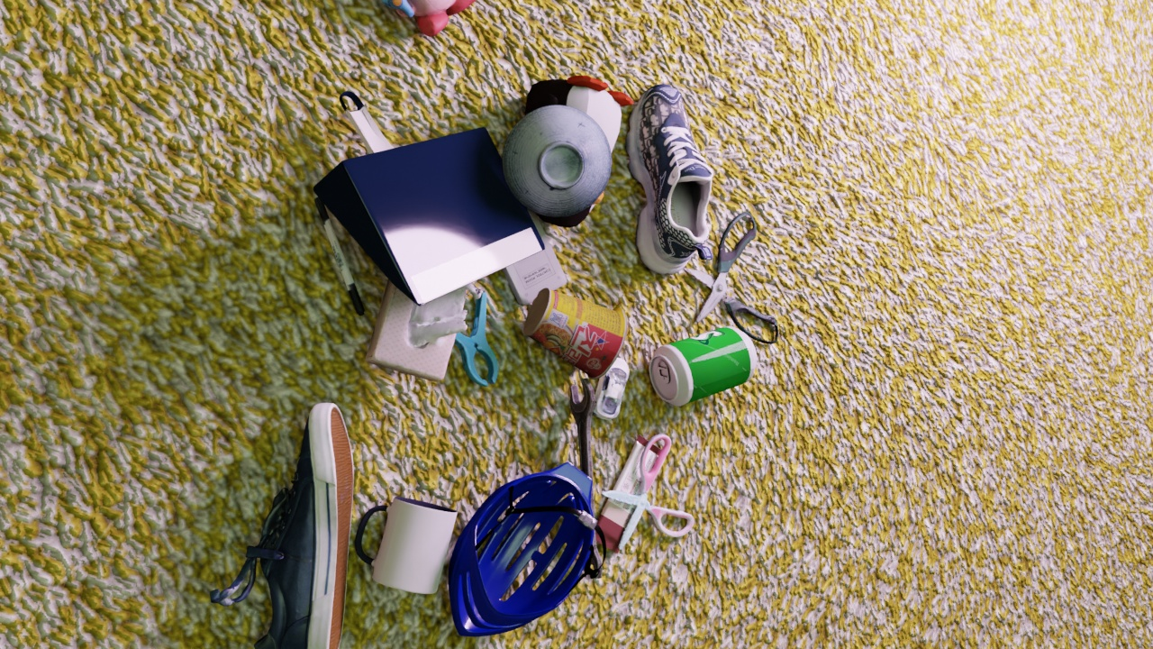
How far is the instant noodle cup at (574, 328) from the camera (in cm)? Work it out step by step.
Opposite edges: (533, 300), (617, 354)
Physical span parallel to the image plane ≈ 13.1 cm
Span in the image = √((617 - 533)² + (354 - 300)²) = 100 px
Focal length ≈ 830 px
Depth = focal length × physical span / span in the image = 830 × 13.1 / 100 = 108.7 cm
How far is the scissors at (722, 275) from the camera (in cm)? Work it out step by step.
Opposite edges: (740, 212), (767, 344)
Physical span parallel to the image plane ≈ 20.4 cm
Span in the image = √((767 - 740)² + (344 - 212)²) = 135 px
Depth = focal length × physical span / span in the image = 830 × 20.4 / 135 = 125.4 cm
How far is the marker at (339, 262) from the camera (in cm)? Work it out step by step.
Opposite edges: (316, 197), (361, 315)
Physical span parallel to the image plane ≈ 15.3 cm
Span in the image = √((361 - 316)² + (315 - 197)²) = 126 px
Depth = focal length × physical span / span in the image = 830 × 15.3 / 126 = 100.8 cm
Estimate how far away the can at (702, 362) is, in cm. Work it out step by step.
Opposite edges: (651, 381), (754, 347)
Physical span parallel to the image plane ≈ 15.5 cm
Span in the image = √((754 - 651)² + (381 - 347)²) = 108 px
Depth = focal length × physical span / span in the image = 830 × 15.5 / 108 = 119.1 cm
